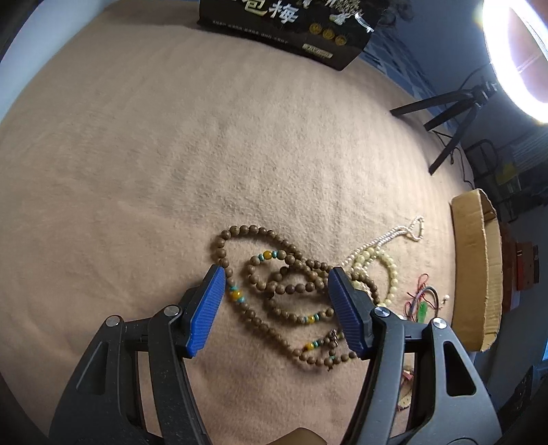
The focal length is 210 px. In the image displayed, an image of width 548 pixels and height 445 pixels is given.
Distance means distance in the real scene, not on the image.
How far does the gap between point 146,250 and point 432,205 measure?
1.096 ft

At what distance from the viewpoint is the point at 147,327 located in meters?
0.07

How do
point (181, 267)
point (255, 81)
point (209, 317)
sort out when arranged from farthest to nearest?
point (255, 81) > point (181, 267) > point (209, 317)

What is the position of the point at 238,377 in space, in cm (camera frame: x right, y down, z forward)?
(-2.4, 10.8, 10.8)

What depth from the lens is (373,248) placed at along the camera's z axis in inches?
6.85

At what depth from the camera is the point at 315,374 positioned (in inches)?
4.87

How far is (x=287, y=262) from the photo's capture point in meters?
0.14

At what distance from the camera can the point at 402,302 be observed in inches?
6.74

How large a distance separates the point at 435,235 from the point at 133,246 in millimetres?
326

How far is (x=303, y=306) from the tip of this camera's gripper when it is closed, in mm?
36

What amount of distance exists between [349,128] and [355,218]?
0.355 feet

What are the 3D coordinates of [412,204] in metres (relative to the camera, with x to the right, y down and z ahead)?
(0.168, -0.013, 0.217)

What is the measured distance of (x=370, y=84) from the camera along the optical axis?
0.917ft

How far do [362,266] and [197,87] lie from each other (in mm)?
219

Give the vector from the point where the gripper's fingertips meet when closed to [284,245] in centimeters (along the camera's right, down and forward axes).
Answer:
(0.7, -1.4, 1.5)

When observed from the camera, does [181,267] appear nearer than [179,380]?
No

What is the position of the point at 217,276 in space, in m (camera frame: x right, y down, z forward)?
(-0.030, 0.032, 0.106)

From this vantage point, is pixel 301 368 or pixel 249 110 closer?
pixel 301 368

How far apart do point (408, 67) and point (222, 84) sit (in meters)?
0.81

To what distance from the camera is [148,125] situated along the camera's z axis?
134 millimetres

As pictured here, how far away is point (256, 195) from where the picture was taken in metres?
0.15

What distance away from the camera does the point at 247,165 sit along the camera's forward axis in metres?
0.15

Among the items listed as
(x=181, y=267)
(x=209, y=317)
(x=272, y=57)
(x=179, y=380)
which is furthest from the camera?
(x=272, y=57)

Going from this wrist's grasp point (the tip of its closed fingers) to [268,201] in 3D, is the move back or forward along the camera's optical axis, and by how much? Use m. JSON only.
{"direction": "forward", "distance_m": 0.022}

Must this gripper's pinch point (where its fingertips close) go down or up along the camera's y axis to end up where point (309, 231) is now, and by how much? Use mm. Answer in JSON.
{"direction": "up", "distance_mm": 23}

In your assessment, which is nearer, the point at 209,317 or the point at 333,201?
the point at 209,317

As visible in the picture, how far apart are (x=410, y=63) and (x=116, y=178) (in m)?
1.06
